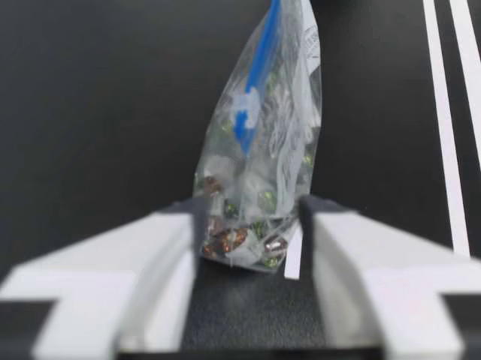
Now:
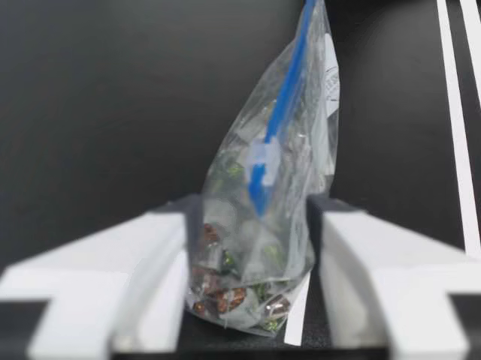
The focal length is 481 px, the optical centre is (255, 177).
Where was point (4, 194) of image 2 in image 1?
[24, 164]
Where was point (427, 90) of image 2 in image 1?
[409, 42]
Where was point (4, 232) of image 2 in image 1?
[28, 197]
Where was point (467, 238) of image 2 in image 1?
[447, 176]
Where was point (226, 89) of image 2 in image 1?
[218, 54]
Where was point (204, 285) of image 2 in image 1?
[209, 228]
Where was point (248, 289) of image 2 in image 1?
[248, 230]
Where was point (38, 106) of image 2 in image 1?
[45, 82]
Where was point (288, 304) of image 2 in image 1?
[285, 242]
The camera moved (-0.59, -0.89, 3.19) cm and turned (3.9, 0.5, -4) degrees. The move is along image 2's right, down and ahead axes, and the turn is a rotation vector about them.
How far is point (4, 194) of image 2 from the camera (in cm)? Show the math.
In image 1: (24, 164)
Lens distortion: small
Corrected for the turn = (24, 164) rotated by (-3.9, -0.5, 4) degrees = (19, 180)
Parallax in x = 19 − 4 = 15 px
Pixels from centre = 19 − 255 = -236 px
Depth = (focal length × move right − pixels from centre × move ahead) / parallax = (481 × (-0.59) − (-236) × 3.19) / 15 = (-283.79 − (-752.84)) / 15 = 469.05 / 15 = 31.3 cm
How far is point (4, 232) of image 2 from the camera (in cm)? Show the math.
In image 1: (28, 197)
Lens distortion: small
Corrected for the turn = (28, 197) rotated by (-3.9, -0.5, 4) degrees = (20, 214)
Parallax in y = 214 − 232 = -18 px
Pixels from centre = 214 − 177 = 37 px
Depth = (focal length × move down − pixels from centre × move ahead) / parallax = (481 × (-0.89) − 37 × 3.19) / (-18) = (-428.09 − 118.03) / (-18) = -546.12 / (-18) = 30.3 cm
